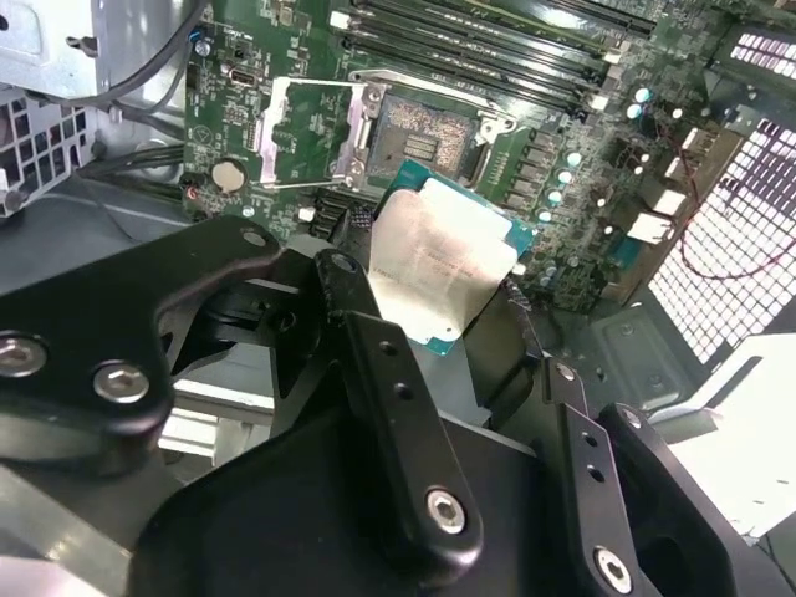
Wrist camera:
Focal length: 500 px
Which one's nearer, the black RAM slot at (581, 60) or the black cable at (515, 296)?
Out of the black RAM slot at (581, 60) and the black cable at (515, 296), closest to the camera is the black cable.
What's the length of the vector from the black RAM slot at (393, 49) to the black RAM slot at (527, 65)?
The actual distance between the black RAM slot at (393, 49) and the black RAM slot at (527, 65) is close to 76 millimetres.
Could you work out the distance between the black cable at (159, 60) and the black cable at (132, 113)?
The 3D distance between the black cable at (159, 60) and the black cable at (132, 113) comes to 90 millimetres.
